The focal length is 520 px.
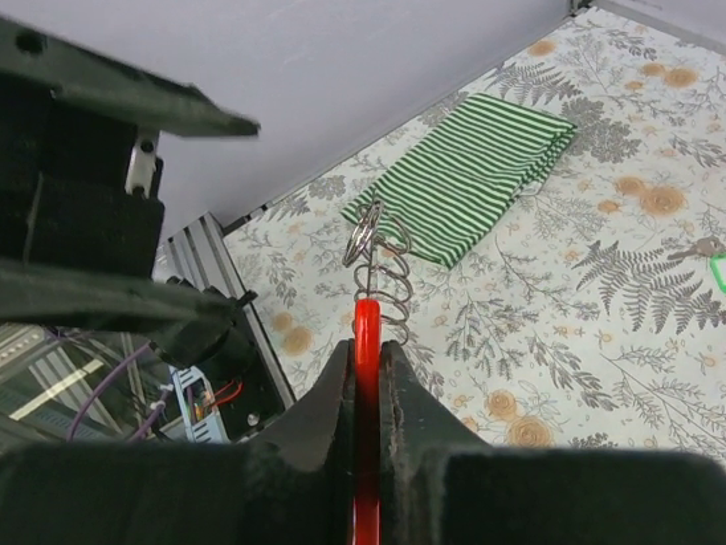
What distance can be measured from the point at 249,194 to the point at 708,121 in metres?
0.65

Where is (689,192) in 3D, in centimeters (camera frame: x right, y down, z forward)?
(36.5, -8.9, 56.9)

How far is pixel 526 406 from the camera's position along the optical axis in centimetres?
49.1

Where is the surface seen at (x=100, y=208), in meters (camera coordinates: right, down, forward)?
(-0.109, -0.026, 0.216)

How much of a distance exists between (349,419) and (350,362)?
32 mm

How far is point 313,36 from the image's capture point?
74.5 cm

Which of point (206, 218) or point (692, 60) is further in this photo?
point (206, 218)

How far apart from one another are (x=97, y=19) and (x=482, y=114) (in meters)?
0.51

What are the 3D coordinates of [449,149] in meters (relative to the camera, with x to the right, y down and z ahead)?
(0.122, -0.172, 0.729)

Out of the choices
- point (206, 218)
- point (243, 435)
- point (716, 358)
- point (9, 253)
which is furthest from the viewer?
point (206, 218)

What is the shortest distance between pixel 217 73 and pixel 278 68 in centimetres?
8.7

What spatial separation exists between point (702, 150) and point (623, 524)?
27.64 inches

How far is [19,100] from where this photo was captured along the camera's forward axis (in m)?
0.19

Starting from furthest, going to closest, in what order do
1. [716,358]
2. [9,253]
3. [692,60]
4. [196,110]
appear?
[692,60] → [716,358] → [9,253] → [196,110]

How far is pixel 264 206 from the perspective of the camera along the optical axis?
0.84 meters

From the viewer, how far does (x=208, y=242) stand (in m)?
0.80

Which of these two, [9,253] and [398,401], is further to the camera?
[9,253]

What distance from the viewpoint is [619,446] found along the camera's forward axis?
43.9 centimetres

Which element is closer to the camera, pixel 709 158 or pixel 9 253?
pixel 9 253

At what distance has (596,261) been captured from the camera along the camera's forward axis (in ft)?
1.83

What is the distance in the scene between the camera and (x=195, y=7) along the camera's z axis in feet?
2.16

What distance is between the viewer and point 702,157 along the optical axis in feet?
1.94

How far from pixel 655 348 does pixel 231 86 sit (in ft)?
2.05
